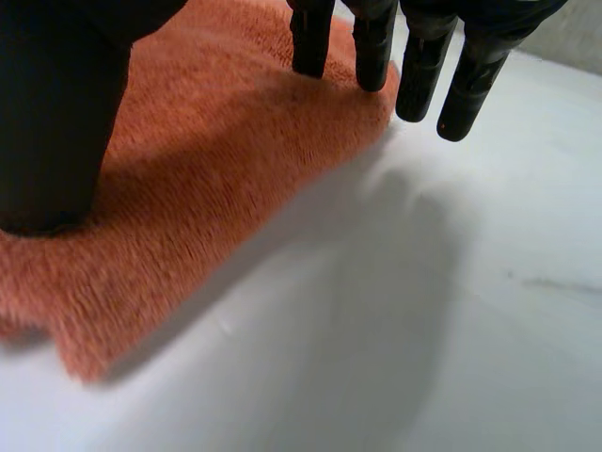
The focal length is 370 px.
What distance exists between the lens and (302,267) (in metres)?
0.134

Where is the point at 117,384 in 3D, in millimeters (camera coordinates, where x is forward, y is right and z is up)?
(94, -46, -42)

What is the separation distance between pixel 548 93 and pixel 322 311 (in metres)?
0.385

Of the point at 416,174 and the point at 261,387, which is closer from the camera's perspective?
the point at 261,387

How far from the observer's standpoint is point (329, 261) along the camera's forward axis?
5.45 inches

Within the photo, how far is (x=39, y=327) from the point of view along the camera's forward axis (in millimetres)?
103

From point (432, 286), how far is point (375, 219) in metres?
0.039

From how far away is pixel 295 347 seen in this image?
10.9 centimetres

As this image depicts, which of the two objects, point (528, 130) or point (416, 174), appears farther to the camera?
point (528, 130)

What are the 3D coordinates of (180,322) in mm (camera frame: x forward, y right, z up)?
(110, -35, -30)

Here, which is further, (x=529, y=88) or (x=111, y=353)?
(x=529, y=88)

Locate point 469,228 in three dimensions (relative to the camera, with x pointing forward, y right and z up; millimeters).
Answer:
(169, 79, -2)

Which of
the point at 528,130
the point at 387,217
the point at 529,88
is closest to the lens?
the point at 387,217

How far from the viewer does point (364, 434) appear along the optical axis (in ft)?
0.308

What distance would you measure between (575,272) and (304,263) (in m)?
0.118

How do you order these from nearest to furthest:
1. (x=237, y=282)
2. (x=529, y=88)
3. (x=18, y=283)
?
(x=18, y=283)
(x=237, y=282)
(x=529, y=88)

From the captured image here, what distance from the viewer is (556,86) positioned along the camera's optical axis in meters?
0.400

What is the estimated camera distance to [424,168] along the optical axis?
205 mm

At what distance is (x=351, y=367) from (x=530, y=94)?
0.365m

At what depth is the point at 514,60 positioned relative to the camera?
0.478m

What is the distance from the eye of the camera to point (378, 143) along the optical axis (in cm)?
21.7
